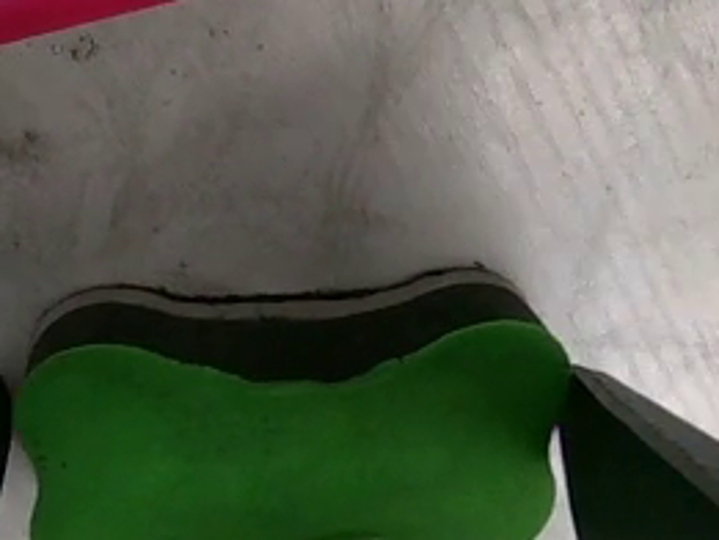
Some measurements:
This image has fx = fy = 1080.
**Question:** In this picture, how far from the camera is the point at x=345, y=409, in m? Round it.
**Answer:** 0.14 metres

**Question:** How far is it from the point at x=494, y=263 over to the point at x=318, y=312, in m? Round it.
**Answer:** 0.03 metres

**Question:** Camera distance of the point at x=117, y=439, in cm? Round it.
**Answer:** 14 centimetres

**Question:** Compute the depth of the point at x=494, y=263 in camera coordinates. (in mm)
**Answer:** 155 millimetres

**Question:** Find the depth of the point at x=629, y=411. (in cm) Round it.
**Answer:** 13 centimetres

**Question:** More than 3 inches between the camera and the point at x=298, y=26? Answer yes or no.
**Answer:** yes

